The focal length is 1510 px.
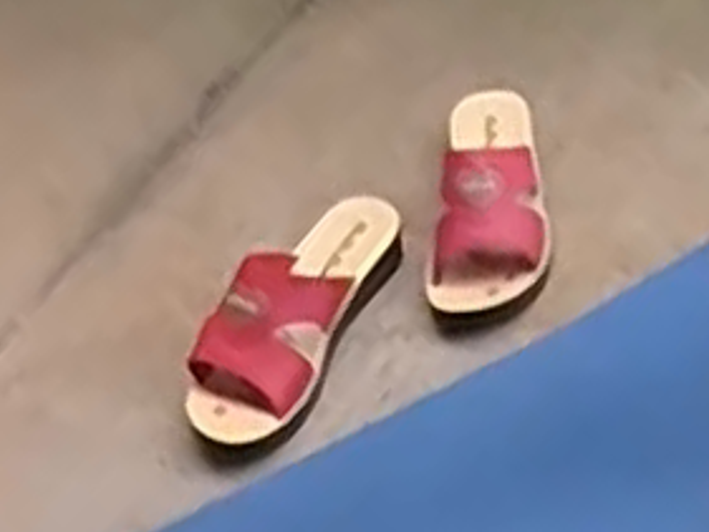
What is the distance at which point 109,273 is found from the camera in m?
1.171

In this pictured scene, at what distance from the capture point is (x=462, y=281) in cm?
108.8

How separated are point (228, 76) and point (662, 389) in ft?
1.870

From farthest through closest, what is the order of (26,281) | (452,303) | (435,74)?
(435,74)
(26,281)
(452,303)

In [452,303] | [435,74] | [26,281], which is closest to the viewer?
[452,303]

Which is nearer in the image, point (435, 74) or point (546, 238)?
point (546, 238)

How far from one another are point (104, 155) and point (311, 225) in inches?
8.25

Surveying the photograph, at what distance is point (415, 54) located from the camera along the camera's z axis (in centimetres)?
133.2

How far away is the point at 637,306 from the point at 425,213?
26.3cm

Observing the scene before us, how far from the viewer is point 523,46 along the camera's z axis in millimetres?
1306

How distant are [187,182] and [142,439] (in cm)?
25.5

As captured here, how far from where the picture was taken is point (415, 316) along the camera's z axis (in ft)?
3.571

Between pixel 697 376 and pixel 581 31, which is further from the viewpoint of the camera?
pixel 581 31

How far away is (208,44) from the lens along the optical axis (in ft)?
4.508

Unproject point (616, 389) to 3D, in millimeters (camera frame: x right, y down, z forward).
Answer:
(160, 76, 917)

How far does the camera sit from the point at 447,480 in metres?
0.918

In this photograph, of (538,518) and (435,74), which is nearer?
(538,518)

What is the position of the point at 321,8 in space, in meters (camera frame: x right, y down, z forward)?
(-0.030, -0.238, 1.398)

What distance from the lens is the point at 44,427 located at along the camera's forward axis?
1082mm

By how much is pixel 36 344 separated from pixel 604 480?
45.4cm

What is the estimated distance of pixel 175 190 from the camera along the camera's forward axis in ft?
3.988

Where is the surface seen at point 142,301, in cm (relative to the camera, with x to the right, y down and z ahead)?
(-15.6, 2.6, 114.2)

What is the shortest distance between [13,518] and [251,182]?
32.2cm
